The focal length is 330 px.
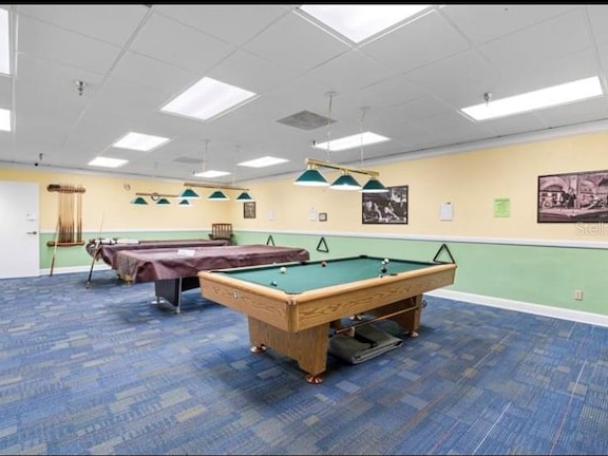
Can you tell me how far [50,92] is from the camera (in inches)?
133

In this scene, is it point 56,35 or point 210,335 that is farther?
point 210,335

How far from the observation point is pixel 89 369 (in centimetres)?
293

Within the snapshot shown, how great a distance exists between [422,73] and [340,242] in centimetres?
459

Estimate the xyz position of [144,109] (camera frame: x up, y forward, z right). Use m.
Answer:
(1.36, 3.84, -1.82)

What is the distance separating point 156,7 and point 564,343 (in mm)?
4716

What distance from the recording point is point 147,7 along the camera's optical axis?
2.06 m

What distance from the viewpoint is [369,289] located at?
2.78 meters

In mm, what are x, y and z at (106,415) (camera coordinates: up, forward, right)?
(-1258, 2266, -1325)

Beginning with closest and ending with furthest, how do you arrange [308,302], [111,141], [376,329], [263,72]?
[308,302], [263,72], [376,329], [111,141]

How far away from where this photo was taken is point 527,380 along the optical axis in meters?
2.69

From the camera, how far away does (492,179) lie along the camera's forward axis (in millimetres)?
4897

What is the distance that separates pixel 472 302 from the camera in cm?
511

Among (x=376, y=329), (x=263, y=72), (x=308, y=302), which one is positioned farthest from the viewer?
(x=376, y=329)

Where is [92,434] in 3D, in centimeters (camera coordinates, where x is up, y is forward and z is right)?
(-126, 207, -129)

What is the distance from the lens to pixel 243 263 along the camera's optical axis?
5186mm

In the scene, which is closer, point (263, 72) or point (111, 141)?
point (263, 72)

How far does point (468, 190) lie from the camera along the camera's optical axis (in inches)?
204

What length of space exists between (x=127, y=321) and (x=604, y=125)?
21.0ft

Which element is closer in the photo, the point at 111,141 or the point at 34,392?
the point at 34,392

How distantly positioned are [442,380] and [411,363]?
0.36 m

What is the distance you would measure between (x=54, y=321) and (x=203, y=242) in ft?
12.6

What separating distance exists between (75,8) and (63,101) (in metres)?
1.95
